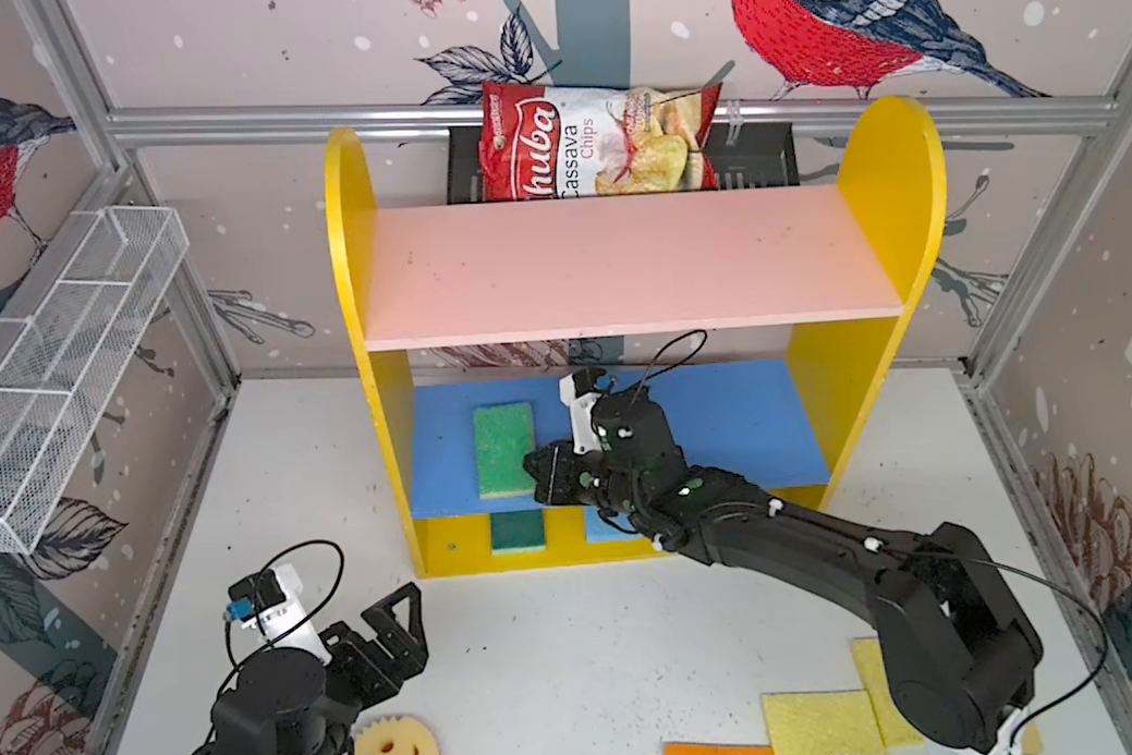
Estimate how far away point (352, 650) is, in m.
0.626
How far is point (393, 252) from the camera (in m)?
0.772
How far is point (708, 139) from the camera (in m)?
0.917
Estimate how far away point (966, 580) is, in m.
0.536
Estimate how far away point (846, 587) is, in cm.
56.2
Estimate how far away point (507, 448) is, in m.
0.929
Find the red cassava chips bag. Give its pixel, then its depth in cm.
(540, 144), 88.3 cm
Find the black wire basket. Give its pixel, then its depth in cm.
(749, 153), 95.0 cm
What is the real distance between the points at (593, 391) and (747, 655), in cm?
37.6
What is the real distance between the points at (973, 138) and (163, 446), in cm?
118.5
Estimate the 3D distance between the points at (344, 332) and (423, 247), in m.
0.145
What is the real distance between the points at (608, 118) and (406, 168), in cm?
29.2
